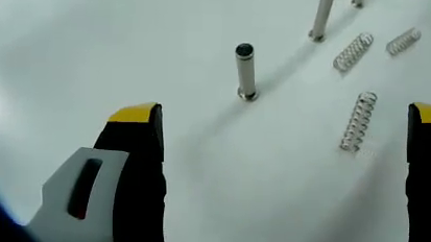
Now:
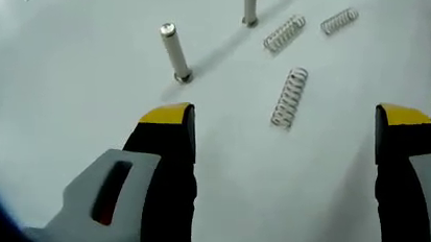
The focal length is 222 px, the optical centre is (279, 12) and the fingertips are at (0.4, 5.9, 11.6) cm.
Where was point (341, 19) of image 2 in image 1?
[406, 39]
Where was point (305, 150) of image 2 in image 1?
[369, 176]
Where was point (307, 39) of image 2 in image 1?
[373, 58]
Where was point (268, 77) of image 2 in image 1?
[336, 99]
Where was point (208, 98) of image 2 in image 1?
[274, 118]
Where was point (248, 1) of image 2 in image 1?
[321, 15]
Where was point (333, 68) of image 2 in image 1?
[397, 91]
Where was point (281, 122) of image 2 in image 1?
[350, 148]
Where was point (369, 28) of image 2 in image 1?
[430, 50]
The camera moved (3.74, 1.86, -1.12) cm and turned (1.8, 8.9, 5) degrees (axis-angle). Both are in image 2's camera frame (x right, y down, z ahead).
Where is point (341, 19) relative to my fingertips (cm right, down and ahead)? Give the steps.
Match in image 1: (406, 39)
Lens distortion: too large to triangulate
Estimated depth ≈ 24.6 cm
Right of the camera ≈ 7.1 cm
Down from the camera ≈ 0.8 cm
From the fingertips = (right, down, depth) - fingertips = (7.1, 0.8, 24.6) - (0.4, 5.9, 11.6) = (6.7, -5.1, 13.0) cm
Between the fingers? no
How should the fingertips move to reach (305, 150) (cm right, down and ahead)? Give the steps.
Match in image 1: (369, 176)
Lens distortion: too large to triangulate
Estimated depth ≈ 13.7 cm
Right of the camera ≈ 1.9 cm
Down from the camera ≈ 10.0 cm
From the fingertips = (right, down, depth) - fingertips = (1.9, 10.0, 13.7) - (0.4, 5.9, 11.6) = (1.5, 4.1, 2.1) cm
Between the fingers? no
